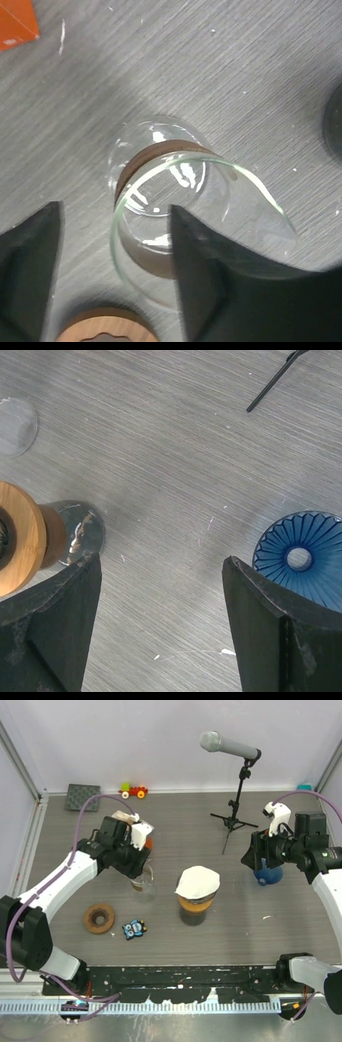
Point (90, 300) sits 28.1 centimetres from the camera.
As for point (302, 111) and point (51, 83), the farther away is point (302, 111).
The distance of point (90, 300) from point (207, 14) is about 25.7 centimetres.
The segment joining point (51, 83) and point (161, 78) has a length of 8.6 centimetres.
